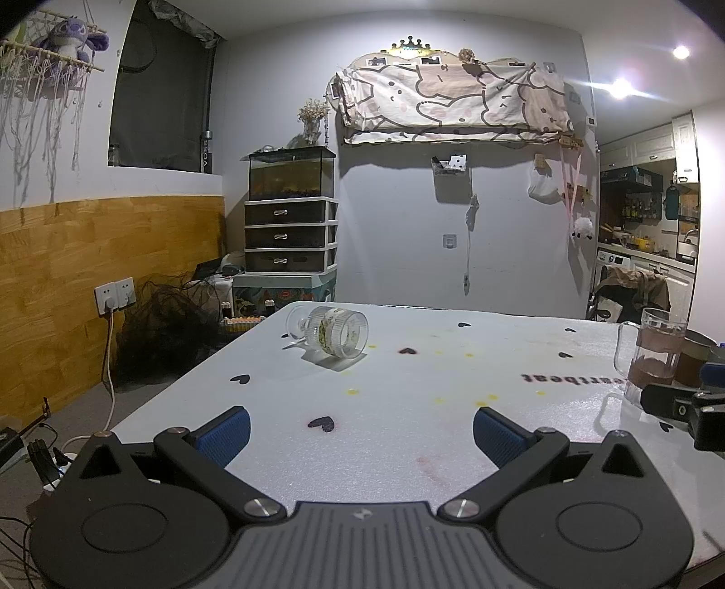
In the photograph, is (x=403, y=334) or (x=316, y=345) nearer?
(x=316, y=345)

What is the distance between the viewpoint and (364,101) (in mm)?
1152

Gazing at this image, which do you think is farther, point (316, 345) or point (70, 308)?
point (70, 308)

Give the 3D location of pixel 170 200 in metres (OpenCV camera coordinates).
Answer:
(-0.731, -0.496, 1.072)

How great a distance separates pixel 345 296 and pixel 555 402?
1.15m

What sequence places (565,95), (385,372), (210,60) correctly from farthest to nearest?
(210,60)
(565,95)
(385,372)

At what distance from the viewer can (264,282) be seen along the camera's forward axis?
3.908 feet

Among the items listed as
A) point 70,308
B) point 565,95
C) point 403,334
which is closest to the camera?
point 403,334

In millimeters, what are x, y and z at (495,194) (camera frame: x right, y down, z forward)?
(539, -552, 1212)

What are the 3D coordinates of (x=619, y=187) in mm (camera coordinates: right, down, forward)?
(2641, -1474, 2497)

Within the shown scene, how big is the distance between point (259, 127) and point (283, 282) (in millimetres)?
781

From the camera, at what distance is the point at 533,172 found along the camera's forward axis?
1.14 m

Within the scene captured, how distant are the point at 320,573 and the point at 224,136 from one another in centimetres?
172.7

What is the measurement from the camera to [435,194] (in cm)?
126.5

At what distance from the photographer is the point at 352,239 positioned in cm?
139.1

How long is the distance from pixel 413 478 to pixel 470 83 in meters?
1.43

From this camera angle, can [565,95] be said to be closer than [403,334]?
No

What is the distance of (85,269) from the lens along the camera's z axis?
731 millimetres

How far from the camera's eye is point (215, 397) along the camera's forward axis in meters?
0.40

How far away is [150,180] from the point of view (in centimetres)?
95.5

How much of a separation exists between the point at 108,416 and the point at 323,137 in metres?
1.29

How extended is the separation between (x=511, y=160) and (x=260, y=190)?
1015mm

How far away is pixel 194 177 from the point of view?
1.20 m
